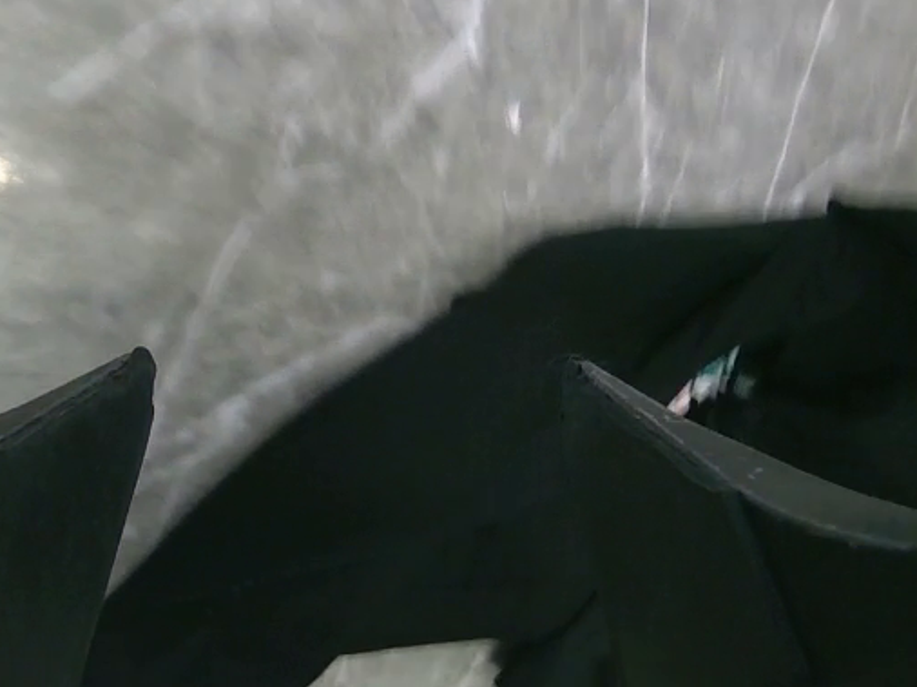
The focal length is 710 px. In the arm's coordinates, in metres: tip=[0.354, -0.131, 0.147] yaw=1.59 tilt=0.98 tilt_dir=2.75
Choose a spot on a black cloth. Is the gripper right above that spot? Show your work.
Black cloth: at (408, 512)
Going straight down, the gripper lands at: (186, 330)
Error right in the picture ≈ 0.092 m
Error up in the picture ≈ -0.080 m
Picture right, in the arm's axes = (cos(yaw), sin(yaw)) = (cos(1.59), sin(1.59)) = (-0.019, 1.000)
Picture up, in the arm's axes = (-sin(yaw), cos(yaw)) = (-1.000, -0.019)
Move = error right · picture right + error up · picture up = 0.092 · (-0.019, 1.000) + (-0.080) · (-1.000, -0.019) = (0.078, 0.094) m
New position = tip + move = (0.354, -0.131) + (0.078, 0.094) = (0.432, -0.037) m
Distance to move = √(0.078² + 0.094²) = 0.122 m
Lined up (within 0.02 m)? 0.122 ≥ 0.02, so no
